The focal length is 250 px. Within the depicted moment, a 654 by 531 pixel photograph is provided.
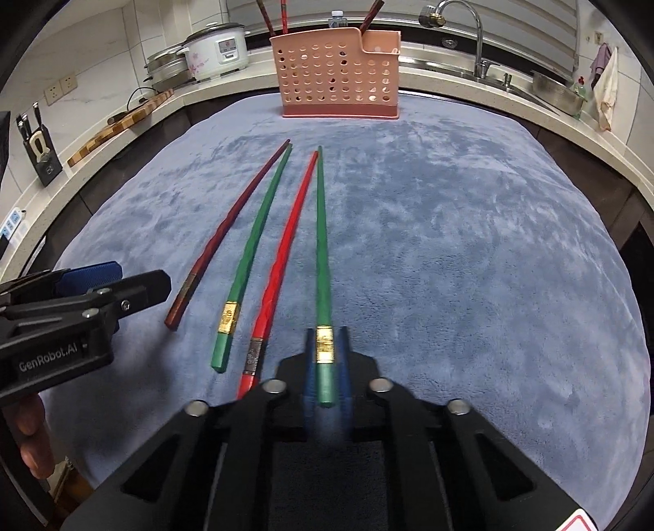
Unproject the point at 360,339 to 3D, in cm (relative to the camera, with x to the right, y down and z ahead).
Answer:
(1.6, 3.2, 12.2)

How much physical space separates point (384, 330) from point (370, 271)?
3.8 centimetres

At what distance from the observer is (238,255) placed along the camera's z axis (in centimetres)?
16.2

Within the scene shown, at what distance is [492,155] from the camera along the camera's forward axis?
8.89 inches

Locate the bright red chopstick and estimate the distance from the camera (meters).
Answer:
[282,262], 0.152 meters

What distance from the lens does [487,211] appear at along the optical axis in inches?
6.70

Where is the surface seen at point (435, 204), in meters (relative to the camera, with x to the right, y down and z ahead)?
(0.082, -0.054, 0.177)

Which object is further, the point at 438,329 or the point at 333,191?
the point at 333,191

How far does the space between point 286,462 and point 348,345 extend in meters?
0.062

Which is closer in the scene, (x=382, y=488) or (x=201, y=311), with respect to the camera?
(x=382, y=488)

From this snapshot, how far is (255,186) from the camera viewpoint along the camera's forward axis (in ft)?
0.688

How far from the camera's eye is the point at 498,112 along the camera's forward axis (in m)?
0.401

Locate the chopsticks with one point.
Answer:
[283,16]

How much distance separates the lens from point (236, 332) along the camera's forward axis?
129 mm

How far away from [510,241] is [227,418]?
7.78 inches

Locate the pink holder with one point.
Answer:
(334,77)

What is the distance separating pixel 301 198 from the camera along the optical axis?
0.190 metres

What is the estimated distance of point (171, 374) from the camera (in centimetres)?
11.5

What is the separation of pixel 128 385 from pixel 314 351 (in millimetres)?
123

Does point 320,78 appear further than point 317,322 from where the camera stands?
Yes
